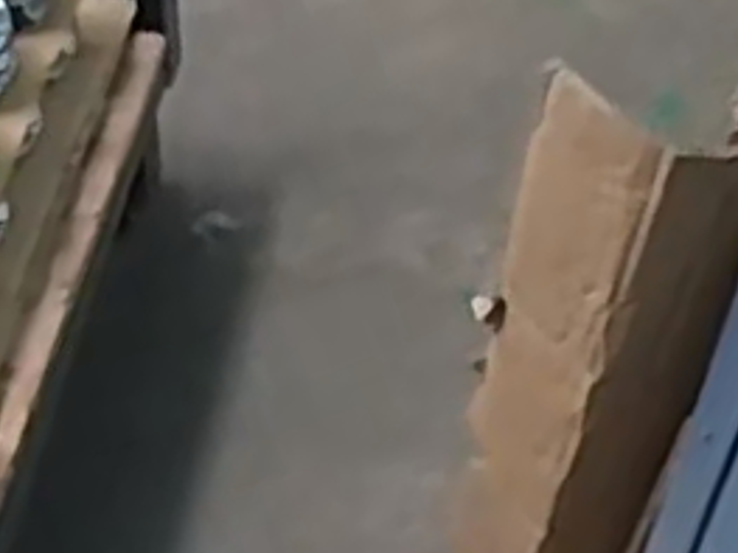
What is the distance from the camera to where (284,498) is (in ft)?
4.11

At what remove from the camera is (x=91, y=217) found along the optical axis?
3.963 ft

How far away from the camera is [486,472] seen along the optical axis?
104.1 cm

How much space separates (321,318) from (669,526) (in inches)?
22.39

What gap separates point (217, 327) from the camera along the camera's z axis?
4.501 ft

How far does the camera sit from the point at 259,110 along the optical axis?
1587mm

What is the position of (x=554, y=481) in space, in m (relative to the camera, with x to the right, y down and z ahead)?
(0.115, 0.129, 0.976)

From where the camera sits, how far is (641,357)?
82.2cm

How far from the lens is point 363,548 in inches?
47.65

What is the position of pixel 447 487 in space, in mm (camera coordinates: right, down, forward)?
(62, 167, 1232)

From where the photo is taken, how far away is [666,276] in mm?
764

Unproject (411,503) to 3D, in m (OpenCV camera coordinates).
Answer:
(0.033, 0.181, 1.232)

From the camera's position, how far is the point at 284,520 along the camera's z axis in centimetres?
123.7

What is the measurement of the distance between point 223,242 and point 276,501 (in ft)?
0.92

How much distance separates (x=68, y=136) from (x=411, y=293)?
33.4 centimetres
